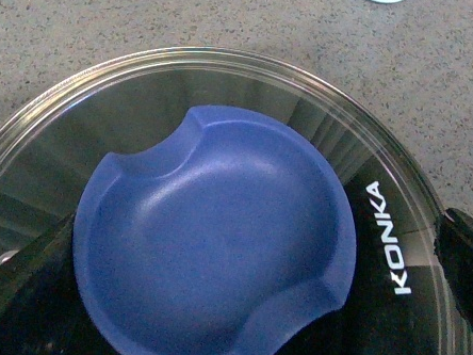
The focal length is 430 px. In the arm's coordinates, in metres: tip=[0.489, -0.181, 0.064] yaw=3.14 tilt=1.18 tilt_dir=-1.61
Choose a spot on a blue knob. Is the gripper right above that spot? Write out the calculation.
Blue knob: pixel (214, 243)
Spot straight below the gripper: (261, 221)
Error right in the image ≈ -0.011 m
Error up in the image ≈ -0.006 m
Image right, in the arm's axes = (cos(yaw), sin(yaw)) = (cos(3.14), sin(3.14)) = (-1.000, 0.002)
Image up, in the arm's axes = (-sin(yaw), cos(yaw)) = (-0.002, -1.000)
Move = error right × image right + error up × image up = -0.011 × (-1.000, 0.002) + (-0.006) × (-0.002, -1.000) = (0.011, 0.006) m
Goal = tip + move = (0.489, -0.181) + (0.011, 0.006) = (0.500, -0.175) m
Distance to move = √(0.011² + 0.006²) = 0.013 m
Lined up (within 0.02 m)? 0.013 < 0.02, so yes
